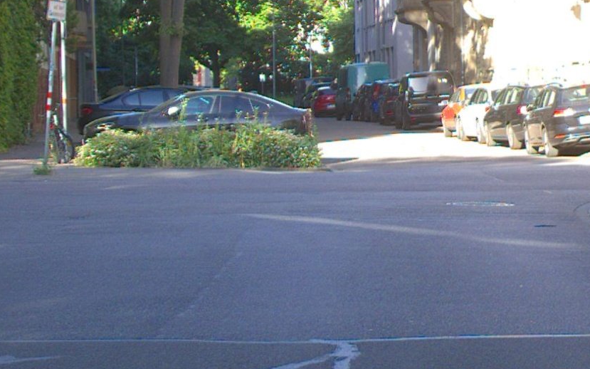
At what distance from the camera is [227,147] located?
42.6 m

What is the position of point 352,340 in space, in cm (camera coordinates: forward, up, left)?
(1436, -91, -34)

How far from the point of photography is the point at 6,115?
163 feet

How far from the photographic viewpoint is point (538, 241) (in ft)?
71.7

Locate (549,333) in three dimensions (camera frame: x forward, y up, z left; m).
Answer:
(14.24, -0.87, -1.49)

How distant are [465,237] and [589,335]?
8055mm

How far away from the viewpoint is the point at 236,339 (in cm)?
1435

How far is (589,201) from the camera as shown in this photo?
28.0m

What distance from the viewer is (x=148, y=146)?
42.2 m

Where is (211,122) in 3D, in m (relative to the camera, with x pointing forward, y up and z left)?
(47.14, 1.19, 1.61)

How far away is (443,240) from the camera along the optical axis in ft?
71.0

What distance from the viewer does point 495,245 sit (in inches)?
839

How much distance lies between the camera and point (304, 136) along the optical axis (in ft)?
140
